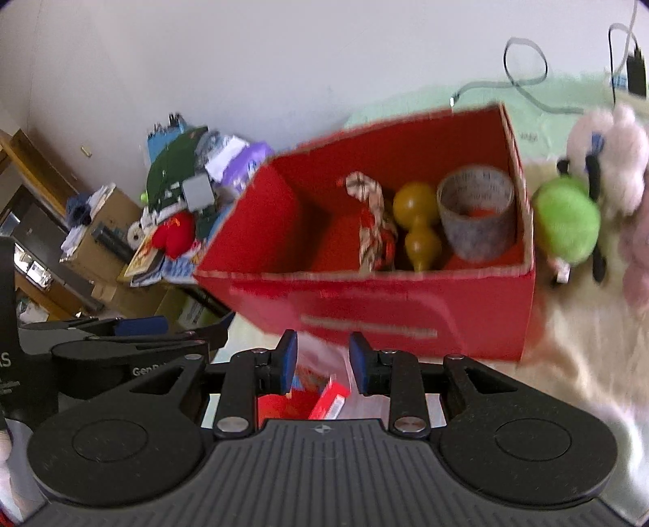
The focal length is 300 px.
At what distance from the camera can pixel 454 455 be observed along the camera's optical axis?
0.04 meters

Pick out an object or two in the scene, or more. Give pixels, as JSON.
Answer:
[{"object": "small red packet", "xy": [324, 399]}]

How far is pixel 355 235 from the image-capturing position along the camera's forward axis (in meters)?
0.40

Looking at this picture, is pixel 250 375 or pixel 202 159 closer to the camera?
pixel 250 375

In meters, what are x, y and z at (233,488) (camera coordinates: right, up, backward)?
(-0.015, -0.037, -0.038)

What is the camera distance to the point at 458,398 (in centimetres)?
6.7

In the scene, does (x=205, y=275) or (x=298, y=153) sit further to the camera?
(x=298, y=153)

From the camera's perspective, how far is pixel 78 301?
2.68m

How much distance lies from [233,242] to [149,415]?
29.1 centimetres

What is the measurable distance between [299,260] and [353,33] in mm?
506

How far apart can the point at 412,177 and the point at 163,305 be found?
4.081ft

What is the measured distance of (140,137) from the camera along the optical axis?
1.03 meters

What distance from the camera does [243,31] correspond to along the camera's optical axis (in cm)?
56.8

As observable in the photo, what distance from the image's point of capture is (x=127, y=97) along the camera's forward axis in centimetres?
85.5

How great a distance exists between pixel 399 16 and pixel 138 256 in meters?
0.94

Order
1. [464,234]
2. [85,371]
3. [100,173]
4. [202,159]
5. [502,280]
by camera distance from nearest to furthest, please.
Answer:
1. [85,371]
2. [502,280]
3. [464,234]
4. [202,159]
5. [100,173]

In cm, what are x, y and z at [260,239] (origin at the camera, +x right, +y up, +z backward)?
(-7.8, 2.8, -36.5)

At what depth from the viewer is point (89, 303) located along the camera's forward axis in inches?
107.79
